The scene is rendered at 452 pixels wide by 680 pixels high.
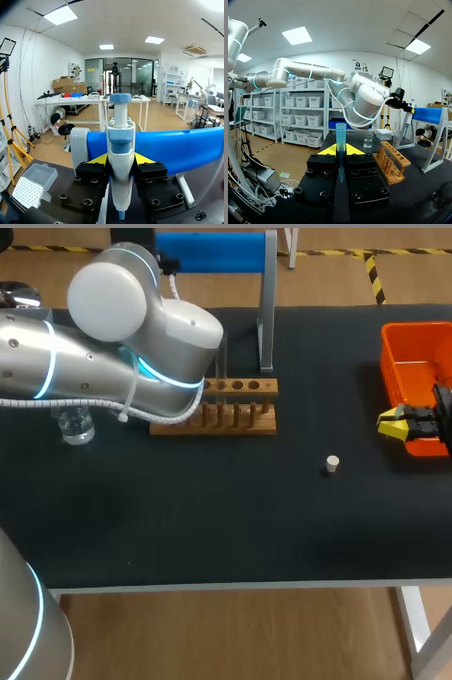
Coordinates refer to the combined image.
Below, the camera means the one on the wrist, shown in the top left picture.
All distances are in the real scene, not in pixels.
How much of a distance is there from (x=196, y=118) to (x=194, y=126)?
0.259m

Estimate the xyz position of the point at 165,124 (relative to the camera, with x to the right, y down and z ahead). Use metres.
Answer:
(1.373, 0.299, 2.283)

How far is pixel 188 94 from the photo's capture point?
8.228ft

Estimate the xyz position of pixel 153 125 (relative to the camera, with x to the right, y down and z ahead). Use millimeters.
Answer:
(993, 329, 2232)

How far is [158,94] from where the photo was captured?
173.67 inches

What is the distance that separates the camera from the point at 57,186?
24.4 centimetres

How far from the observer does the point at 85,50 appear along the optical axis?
13.740ft

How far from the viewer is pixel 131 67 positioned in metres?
5.150

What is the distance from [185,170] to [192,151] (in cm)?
3.5

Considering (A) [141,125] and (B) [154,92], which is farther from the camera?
(B) [154,92]

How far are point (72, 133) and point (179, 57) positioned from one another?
5.248 m

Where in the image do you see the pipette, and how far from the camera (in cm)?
[121,135], 7.9 cm

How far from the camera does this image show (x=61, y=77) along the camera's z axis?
297.3 cm

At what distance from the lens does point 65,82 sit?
283.1 centimetres

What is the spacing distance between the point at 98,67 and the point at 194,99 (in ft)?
16.411

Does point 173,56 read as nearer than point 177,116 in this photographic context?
No

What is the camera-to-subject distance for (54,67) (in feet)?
8.589

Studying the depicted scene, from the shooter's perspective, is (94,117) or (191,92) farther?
(191,92)
